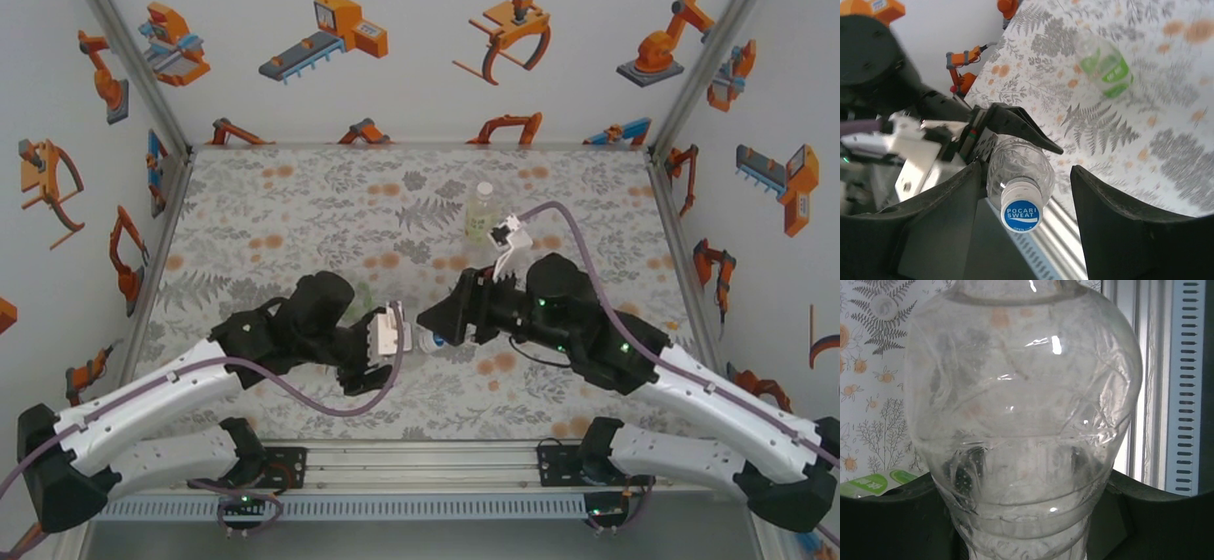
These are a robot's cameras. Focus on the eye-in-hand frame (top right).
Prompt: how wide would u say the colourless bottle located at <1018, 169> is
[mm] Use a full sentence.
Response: A grasp on the colourless bottle located at <1018, 169> requires a jaw opening of about 58 mm.

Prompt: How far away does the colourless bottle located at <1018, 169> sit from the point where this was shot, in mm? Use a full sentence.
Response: Along the camera's viewing axis, the colourless bottle located at <1018, 169> is 192 mm out.

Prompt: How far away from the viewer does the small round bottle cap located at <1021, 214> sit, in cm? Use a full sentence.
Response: The camera sees the small round bottle cap located at <1021, 214> at a depth of 15.6 cm.

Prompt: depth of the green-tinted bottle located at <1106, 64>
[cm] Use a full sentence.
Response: Relative to the camera, the green-tinted bottle located at <1106, 64> sits at a depth of 33.6 cm.

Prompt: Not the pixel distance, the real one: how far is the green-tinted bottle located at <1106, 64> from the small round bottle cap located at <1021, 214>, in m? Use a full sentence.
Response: A straight line from the green-tinted bottle located at <1106, 64> to the small round bottle cap located at <1021, 214> would be 0.269 m long.

